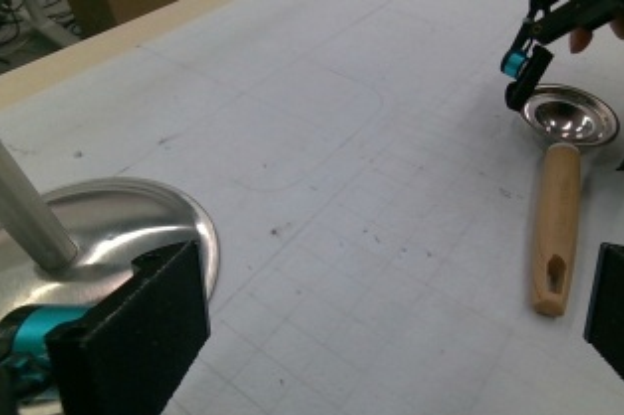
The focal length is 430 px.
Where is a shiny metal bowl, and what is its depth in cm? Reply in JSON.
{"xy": [565, 114], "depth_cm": 31.6}
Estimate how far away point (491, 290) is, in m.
0.23
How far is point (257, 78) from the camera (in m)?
0.36
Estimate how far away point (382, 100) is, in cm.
34.1
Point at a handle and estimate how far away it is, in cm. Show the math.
Pixel: (557, 213)
Opposite edges: (535, 227), (576, 230)
Span in pixels = sqrt((576 - 535)**2 + (230 - 227)**2) = 41 px
Actual span ~ 2.2 cm
Distance from the camera = focal length * actual span / span in pixels = 430 * 2.2 / 41 = 23.1 cm
